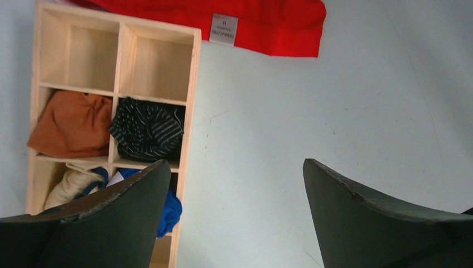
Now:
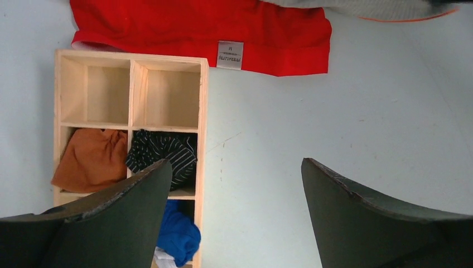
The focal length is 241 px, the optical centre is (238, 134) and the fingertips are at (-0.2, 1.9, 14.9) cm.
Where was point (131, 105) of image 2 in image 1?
[118, 71]
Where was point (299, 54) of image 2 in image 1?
[292, 35]
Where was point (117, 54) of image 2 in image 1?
[105, 15]
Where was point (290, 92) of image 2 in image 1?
[280, 73]
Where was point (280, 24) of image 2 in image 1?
[275, 1]
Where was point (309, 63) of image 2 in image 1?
[301, 46]
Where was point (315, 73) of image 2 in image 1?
[305, 57]
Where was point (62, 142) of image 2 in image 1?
[40, 103]
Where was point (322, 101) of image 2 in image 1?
[310, 85]
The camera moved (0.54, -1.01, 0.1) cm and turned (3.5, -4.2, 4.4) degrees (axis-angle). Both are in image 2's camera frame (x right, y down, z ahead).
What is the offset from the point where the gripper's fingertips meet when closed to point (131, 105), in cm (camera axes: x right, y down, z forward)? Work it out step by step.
Same point in image 1: (118, 71)
Lens distortion: small
Without the rotation = (118, 71) rotated by (-3.5, 4.2, -4.4) degrees = (137, 97)
Shift in y = 97 - 105 = -8 px, too small to triangulate
Estimated depth: about 25.8 cm
Right of the camera = (x - centre x) * depth / focal length = (131 - 238) * 25.8 / 241 = -11.5 cm
Down from the camera = (y - centre y) * depth / focal length = (105 - 134) * 25.8 / 241 = -3.1 cm
From the fingertips = (right, down, depth) - fingertips = (-11.5, -3.1, 25.8) - (-0.2, 1.9, 14.9) = (-11.3, -5.0, 10.9) cm
Would the fingertips close on that exact spot? no
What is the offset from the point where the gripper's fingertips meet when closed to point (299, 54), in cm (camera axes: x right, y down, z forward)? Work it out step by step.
Same point in image 1: (292, 35)
Lens distortion: small
Without the rotation = (292, 35) rotated by (-3.5, 4.2, -4.4) degrees = (302, 46)
Shift in y = 46 - 54 = -8 px, too small to triangulate
Estimated depth: about 29.8 cm
Right of the camera: about 7.7 cm
Down from the camera: about -9.9 cm
From the fingertips = (right, down, depth) - fingertips = (7.7, -9.9, 29.8) - (-0.2, 1.9, 14.9) = (7.9, -11.8, 14.9) cm
Would the fingertips close on that exact spot? no
